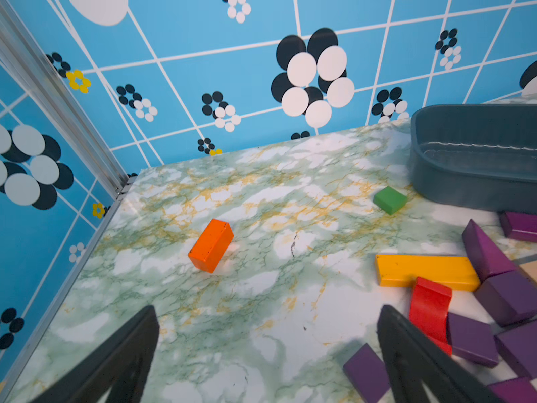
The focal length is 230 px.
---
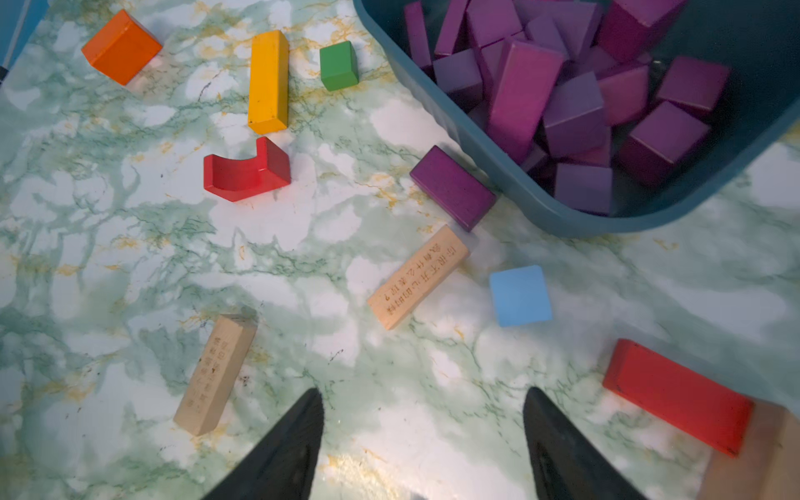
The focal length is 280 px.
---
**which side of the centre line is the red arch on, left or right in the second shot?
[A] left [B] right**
A

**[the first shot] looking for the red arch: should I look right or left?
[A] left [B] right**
B

